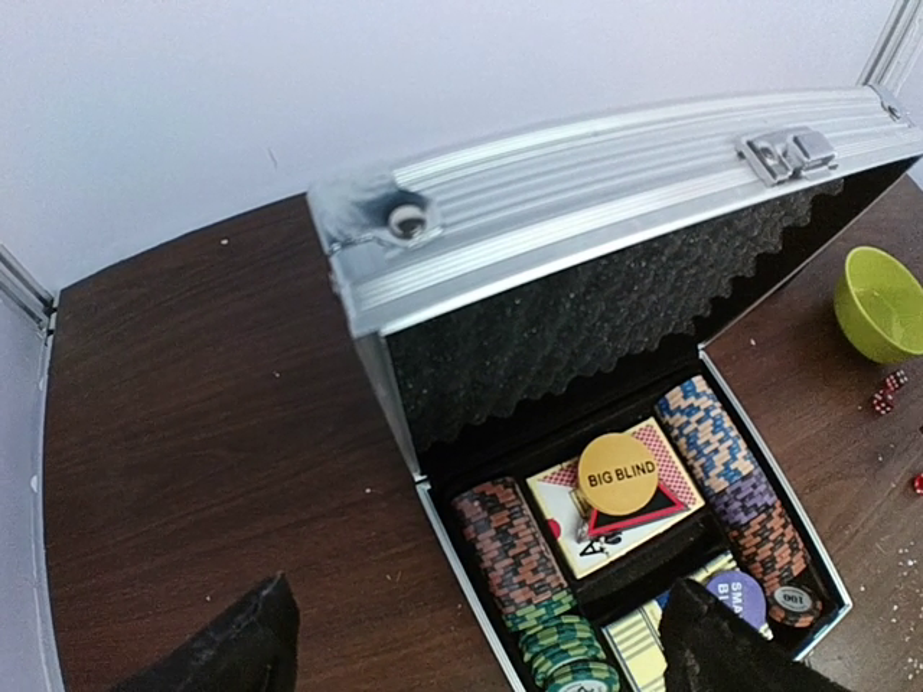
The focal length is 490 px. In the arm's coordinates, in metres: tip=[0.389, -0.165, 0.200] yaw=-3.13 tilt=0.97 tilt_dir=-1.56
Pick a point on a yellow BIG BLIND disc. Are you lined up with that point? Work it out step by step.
Yellow BIG BLIND disc: at (616, 472)
Going straight down, the gripper lands at: (475, 619)
Gap right in the image: about 0.078 m
Gap up in the image: about 0.078 m
Image right, in the arm's axes = (cos(yaw), sin(yaw)) = (cos(-3.13), sin(-3.13)) = (-1.000, -0.012)
Image up, in the arm's axes = (-sin(yaw), cos(yaw)) = (0.012, -1.000)
Move = gap right * image right + gap up * image up = 0.078 * (-1.000, -0.012) + 0.078 * (0.012, -1.000) = (-0.077, -0.079) m
Goal = tip + move = (0.389, -0.165) + (-0.077, -0.079) = (0.312, -0.244) m
Distance to move = sqrt((-0.077)^2 + (-0.079)^2) = 0.110 m
Lined up (within 0.02 m)? 0.110 >= 0.02, so no
